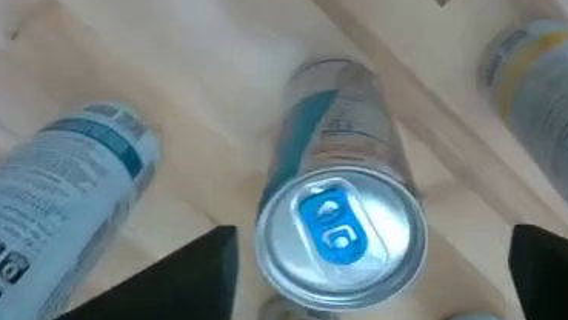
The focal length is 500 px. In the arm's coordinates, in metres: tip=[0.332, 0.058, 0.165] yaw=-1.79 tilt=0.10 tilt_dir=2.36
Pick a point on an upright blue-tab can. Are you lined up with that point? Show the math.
Upright blue-tab can: pixel (339, 245)
Going straight down, the gripper lands at: (382, 161)
Gap right in the image ≈ -0.012 m
Gap up in the image ≈ -0.023 m
Image right, in the arm's axes = (cos(yaw), sin(yaw)) = (cos(-1.79), sin(-1.79)) = (-0.217, -0.976)
Image up, in the arm's axes = (-sin(yaw), cos(yaw)) = (0.976, -0.217)
Move = gap right × image right + gap up × image up = -0.012 × (-0.217, -0.976) + (-0.023) × (0.976, -0.217) = (-0.020, 0.017) m
New position = tip + move = (0.332, 0.058) + (-0.020, 0.017) = (0.312, 0.075) m
Distance to move = √((-0.020)² + 0.017²) = 0.026 m
Lined up (within 0.02 m)? 0.026 ≥ 0.02, so no
